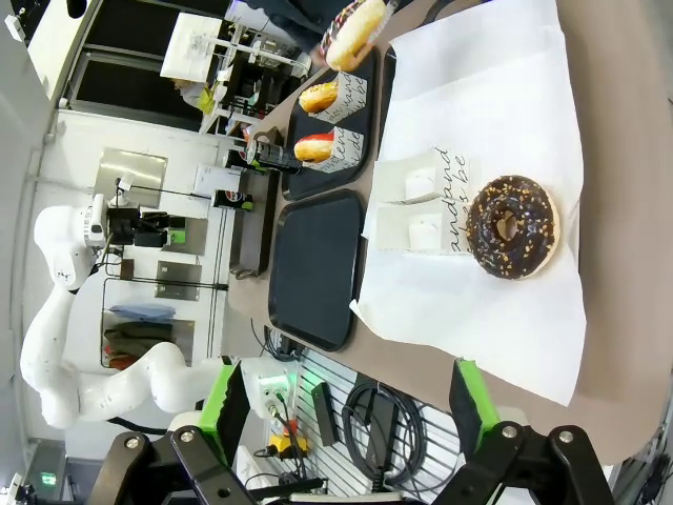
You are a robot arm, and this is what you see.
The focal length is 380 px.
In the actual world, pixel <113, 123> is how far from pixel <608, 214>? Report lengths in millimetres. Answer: Approximately 3886 millimetres.
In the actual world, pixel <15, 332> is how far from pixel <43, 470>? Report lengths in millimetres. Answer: Approximately 1356 millimetres.
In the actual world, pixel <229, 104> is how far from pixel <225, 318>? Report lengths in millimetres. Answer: Approximately 2081 millimetres.
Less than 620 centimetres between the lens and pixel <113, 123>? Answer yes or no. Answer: Yes.
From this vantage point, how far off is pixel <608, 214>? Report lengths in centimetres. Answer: Approximately 25.6 centimetres.
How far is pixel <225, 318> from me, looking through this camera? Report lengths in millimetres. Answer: Approximately 3605 millimetres.
